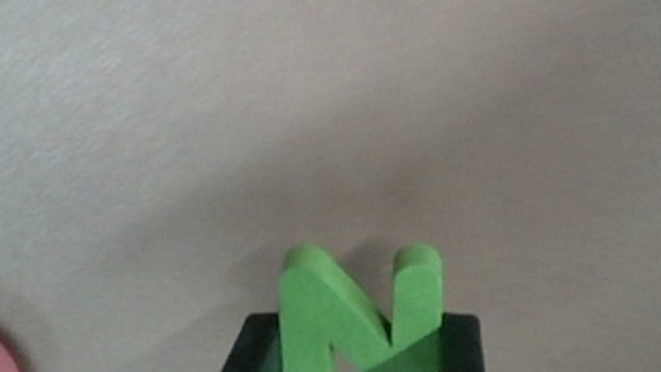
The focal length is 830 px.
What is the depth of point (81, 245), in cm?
17.5
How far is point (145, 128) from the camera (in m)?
0.170
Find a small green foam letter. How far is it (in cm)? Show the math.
Location: (330, 317)
Opposite edges: (281, 333), (439, 330)
Size in pixels = sqrt((439 - 281)^2 + (333 - 330)^2) = 158 px
True size: about 2.9 cm
Distance = focal length * true size / size in pixels = 830 * 2.9 / 158 = 15.2 cm
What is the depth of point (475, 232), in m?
0.177
